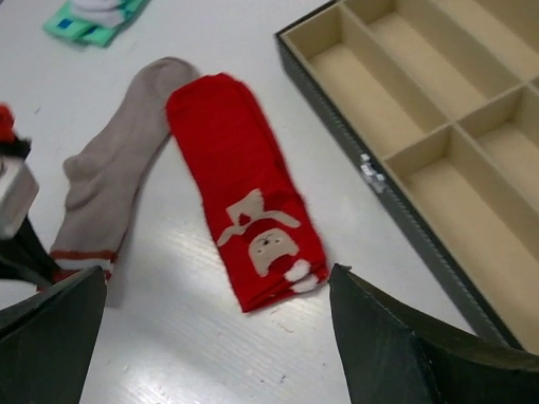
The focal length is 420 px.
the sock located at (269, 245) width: 0.08 m
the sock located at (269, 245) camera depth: 0.35 m
